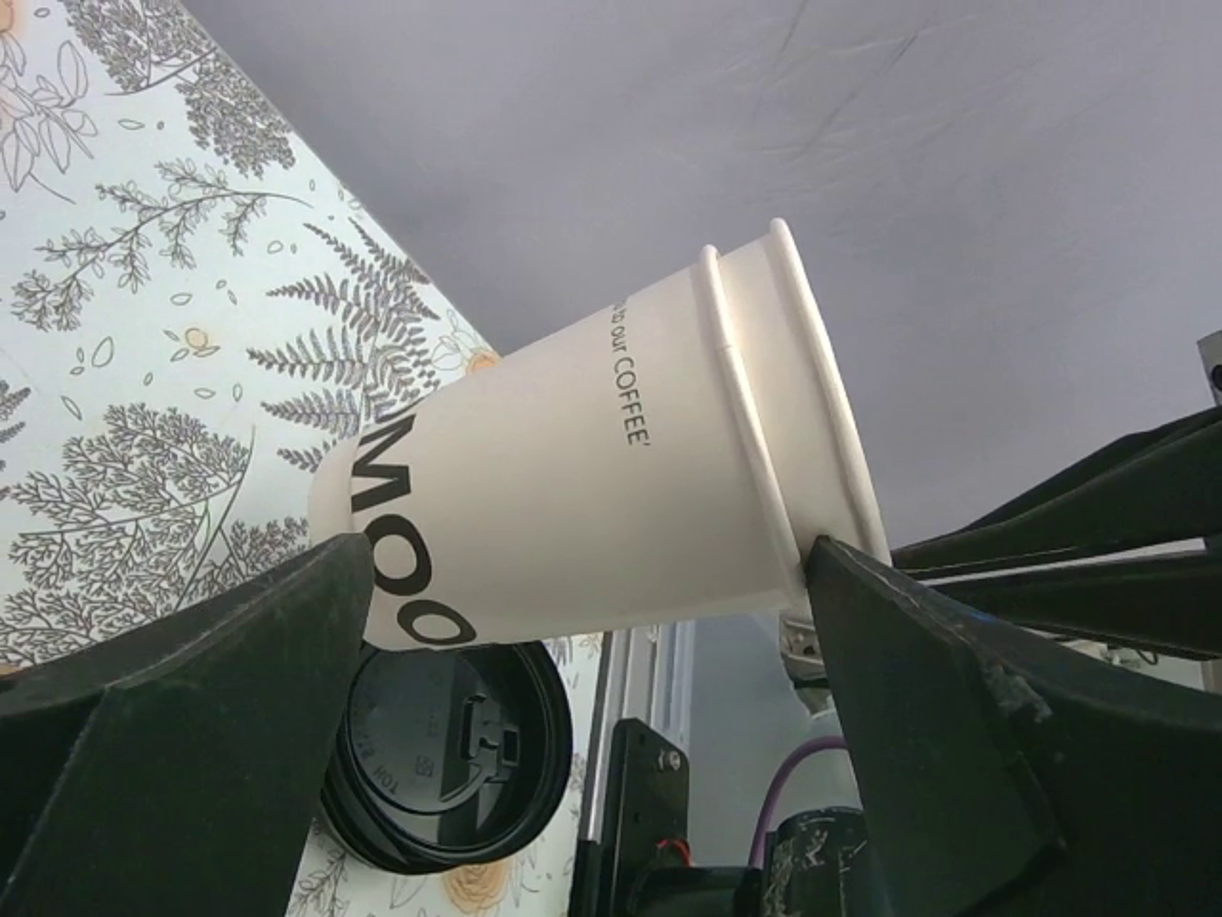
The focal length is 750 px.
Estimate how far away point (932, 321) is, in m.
0.41
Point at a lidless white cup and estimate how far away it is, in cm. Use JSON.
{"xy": [646, 469], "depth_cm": 14.4}
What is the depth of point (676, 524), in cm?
14.5
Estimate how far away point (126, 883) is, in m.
0.07
